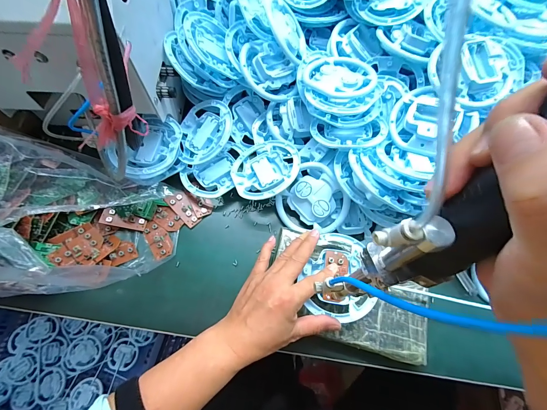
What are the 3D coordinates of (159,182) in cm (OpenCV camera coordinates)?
(-16.8, -3.3, 40.7)

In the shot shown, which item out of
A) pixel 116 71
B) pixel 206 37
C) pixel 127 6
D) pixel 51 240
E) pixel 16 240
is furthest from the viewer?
pixel 206 37

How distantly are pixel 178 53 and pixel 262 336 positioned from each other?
39.6 cm

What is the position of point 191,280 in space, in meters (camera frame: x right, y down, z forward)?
(-0.115, 0.105, 0.385)

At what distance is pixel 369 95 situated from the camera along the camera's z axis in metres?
0.384

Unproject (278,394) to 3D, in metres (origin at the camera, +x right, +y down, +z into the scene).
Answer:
(0.007, 0.284, 0.414)

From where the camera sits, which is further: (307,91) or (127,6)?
(307,91)

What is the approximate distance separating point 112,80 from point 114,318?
308mm

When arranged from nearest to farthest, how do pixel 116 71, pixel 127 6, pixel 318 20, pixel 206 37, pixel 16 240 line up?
1. pixel 116 71
2. pixel 16 240
3. pixel 127 6
4. pixel 206 37
5. pixel 318 20

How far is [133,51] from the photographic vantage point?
0.309m

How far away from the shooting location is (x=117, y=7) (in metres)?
0.272

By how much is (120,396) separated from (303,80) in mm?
434

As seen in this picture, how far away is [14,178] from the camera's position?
1.166 feet

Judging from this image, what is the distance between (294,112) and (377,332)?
328 millimetres

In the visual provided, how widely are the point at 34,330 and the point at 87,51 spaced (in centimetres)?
121.5

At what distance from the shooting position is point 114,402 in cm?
25.1

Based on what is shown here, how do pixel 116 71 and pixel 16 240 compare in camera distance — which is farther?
pixel 16 240

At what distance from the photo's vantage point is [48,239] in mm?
367

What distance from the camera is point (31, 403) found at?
91.2 cm

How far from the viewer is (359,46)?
43.4 cm

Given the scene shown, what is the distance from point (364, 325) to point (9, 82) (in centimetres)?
55.3

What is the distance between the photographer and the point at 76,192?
396 millimetres

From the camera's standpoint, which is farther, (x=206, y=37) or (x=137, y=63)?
(x=206, y=37)
